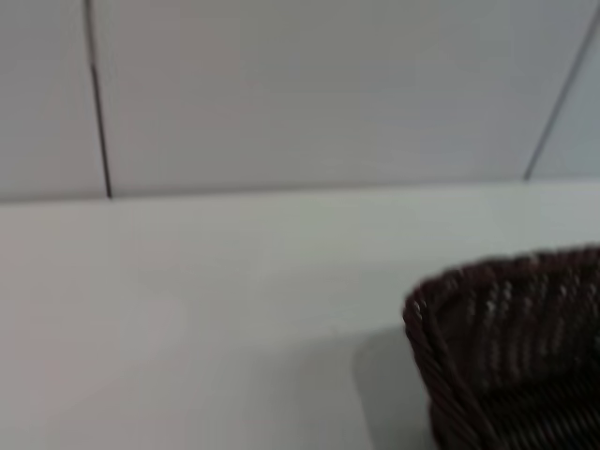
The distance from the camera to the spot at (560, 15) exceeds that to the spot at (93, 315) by 97 mm.
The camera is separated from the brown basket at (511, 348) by 394 mm.
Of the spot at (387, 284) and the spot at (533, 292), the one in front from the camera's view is the spot at (533, 292).
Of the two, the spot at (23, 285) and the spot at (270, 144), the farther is the spot at (270, 144).
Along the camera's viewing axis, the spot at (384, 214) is 571 mm out.
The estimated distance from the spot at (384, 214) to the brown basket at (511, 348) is 209 mm.
